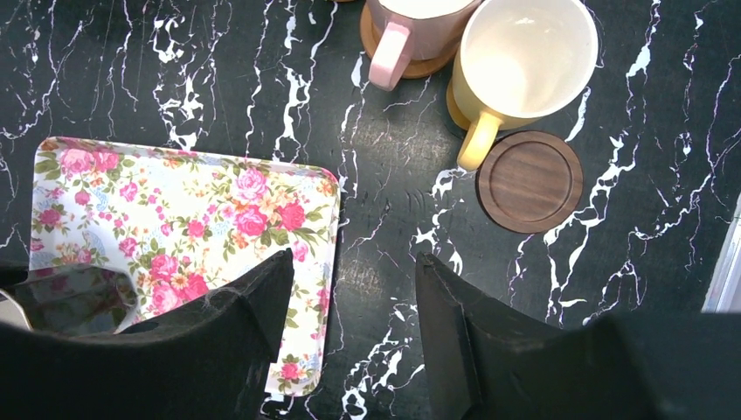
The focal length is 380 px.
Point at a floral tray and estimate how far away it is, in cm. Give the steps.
Pixel: (170, 216)
Endpoints: (31, 248), (330, 284)
Size in pixels = sqrt((330 - 31)^2 + (284 - 248)^2) = 301 px
Physical size ≈ 29.5 cm
Depth = focal length * physical size / size in pixels = 380 * 29.5 / 301 = 37.2 cm
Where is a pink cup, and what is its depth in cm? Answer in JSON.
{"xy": [418, 37], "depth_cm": 24.5}
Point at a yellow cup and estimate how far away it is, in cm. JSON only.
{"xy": [526, 59], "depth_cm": 29.7}
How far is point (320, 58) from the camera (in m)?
0.34
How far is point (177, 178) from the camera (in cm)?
35.9
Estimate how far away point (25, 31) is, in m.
0.36
